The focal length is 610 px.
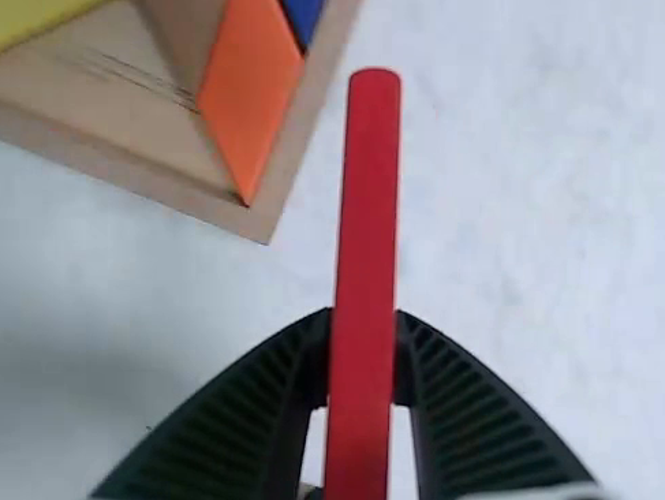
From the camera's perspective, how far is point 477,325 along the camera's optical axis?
8.32 inches

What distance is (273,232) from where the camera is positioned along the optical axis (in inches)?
8.03

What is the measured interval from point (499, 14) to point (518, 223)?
65 mm

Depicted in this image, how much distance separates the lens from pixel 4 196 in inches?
8.14

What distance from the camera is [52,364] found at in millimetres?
229

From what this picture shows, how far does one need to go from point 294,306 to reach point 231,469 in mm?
126

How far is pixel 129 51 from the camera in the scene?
187 millimetres

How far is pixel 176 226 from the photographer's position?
0.676 ft

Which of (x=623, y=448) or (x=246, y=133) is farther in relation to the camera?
(x=623, y=448)

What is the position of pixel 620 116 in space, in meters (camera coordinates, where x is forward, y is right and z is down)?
(0.181, 0.088, -0.041)

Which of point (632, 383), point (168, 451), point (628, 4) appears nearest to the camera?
point (168, 451)

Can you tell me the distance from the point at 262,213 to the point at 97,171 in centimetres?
5.3

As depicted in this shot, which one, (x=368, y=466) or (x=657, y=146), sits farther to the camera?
(x=657, y=146)

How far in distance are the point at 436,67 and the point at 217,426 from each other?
12.7 centimetres

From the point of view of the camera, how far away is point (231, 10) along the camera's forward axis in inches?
6.85

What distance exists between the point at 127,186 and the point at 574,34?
14.4 cm

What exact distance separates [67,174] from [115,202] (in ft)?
0.054

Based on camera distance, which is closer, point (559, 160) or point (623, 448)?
point (559, 160)

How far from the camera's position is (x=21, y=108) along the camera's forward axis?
0.635ft

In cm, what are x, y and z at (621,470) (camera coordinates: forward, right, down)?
(22.9, 11.0, 8.4)

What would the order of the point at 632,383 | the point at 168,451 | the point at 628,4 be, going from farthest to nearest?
the point at 632,383 → the point at 628,4 → the point at 168,451

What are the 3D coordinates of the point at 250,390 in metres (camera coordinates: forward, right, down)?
(0.104, -0.013, 0.023)

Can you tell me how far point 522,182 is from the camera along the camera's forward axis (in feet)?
0.627
